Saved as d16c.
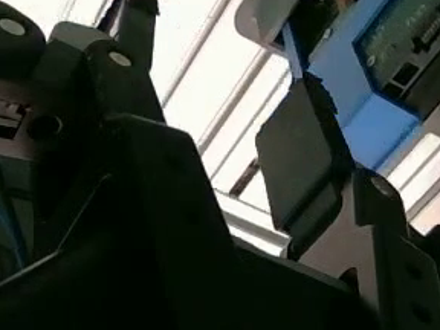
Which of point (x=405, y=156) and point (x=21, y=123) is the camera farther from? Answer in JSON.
{"estimate": "point (x=405, y=156)"}
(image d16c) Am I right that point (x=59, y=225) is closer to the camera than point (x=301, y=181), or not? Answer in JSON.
{"estimate": true}
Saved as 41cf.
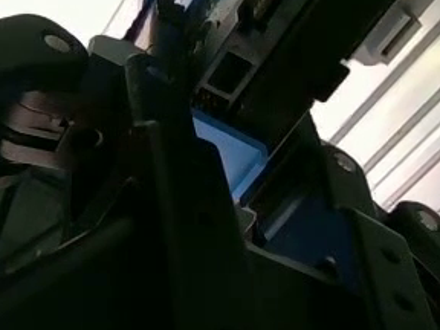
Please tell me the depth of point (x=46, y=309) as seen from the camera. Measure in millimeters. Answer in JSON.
{"estimate_mm": 72}
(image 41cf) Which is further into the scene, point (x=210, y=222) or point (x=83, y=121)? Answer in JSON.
{"estimate": "point (x=83, y=121)"}
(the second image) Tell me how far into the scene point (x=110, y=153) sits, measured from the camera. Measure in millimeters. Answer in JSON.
{"estimate_mm": 116}
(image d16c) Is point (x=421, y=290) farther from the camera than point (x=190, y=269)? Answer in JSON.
{"estimate": true}
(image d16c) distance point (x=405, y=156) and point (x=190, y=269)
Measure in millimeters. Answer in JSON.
{"estimate_mm": 367}
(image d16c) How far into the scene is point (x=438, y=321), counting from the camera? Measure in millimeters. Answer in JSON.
{"estimate_mm": 94}
